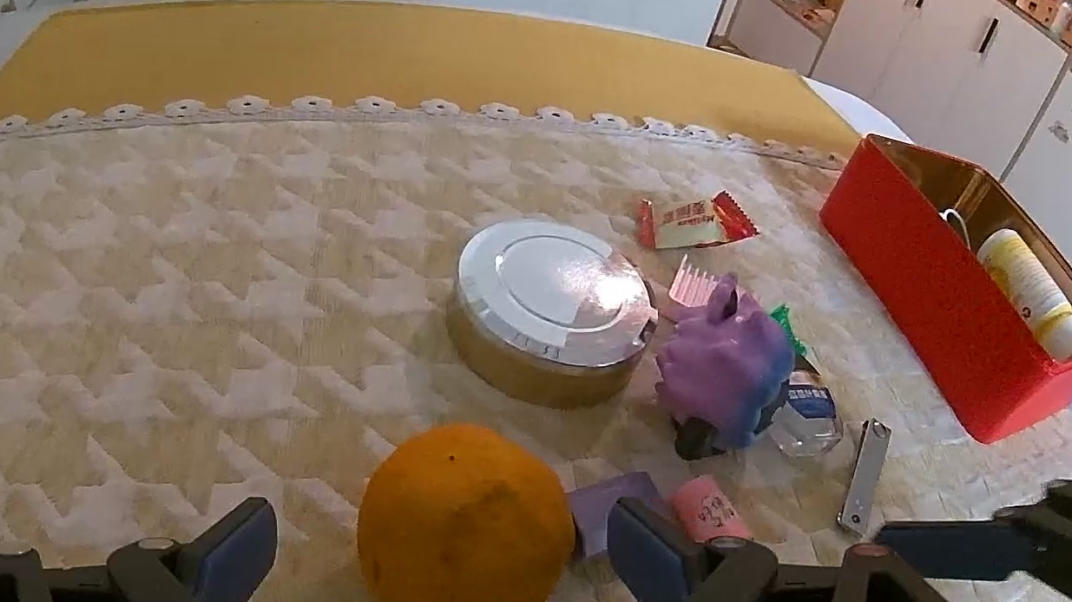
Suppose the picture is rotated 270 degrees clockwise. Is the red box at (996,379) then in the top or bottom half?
top
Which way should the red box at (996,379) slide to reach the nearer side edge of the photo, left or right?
right
